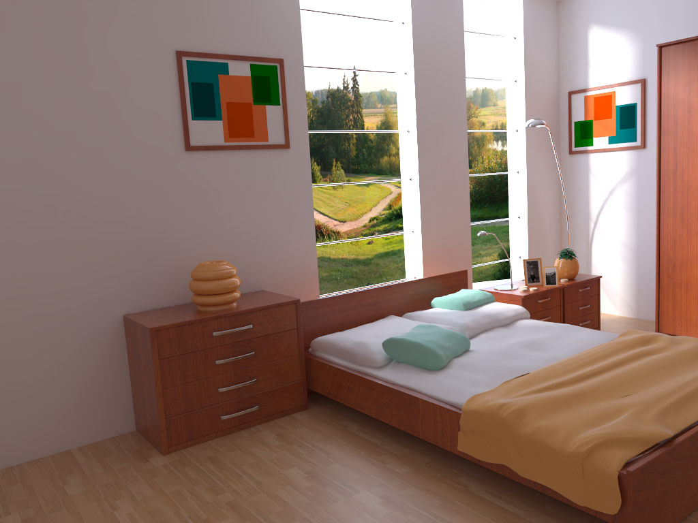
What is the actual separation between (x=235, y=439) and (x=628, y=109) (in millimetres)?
3782

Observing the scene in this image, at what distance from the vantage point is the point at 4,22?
269 centimetres

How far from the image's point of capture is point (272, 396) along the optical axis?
318 cm

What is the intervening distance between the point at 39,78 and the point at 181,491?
1.96 meters

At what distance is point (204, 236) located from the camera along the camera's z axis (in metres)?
3.32

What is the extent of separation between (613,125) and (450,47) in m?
1.50

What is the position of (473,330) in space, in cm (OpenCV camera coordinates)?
(70, 39, 342)

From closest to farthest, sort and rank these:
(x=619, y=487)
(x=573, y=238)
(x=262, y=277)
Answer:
(x=619, y=487) < (x=262, y=277) < (x=573, y=238)

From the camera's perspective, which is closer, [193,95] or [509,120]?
[193,95]

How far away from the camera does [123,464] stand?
9.13 ft

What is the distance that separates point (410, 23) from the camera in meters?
4.11

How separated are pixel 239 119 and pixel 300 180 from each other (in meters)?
0.52

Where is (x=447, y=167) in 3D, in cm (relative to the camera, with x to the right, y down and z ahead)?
(72, -68, 439)

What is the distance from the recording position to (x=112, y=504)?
243cm

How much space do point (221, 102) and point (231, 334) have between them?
128 cm

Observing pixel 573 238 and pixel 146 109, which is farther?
pixel 573 238

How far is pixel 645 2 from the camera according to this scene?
4455 millimetres

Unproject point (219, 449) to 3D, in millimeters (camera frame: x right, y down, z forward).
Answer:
(-620, 896, 2885)

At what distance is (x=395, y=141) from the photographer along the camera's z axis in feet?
21.3

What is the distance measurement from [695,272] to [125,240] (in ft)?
11.6

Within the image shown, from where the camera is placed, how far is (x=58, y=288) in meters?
2.91

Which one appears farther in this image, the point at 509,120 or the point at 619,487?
the point at 509,120

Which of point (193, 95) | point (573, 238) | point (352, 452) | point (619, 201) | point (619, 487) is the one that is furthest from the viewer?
point (573, 238)
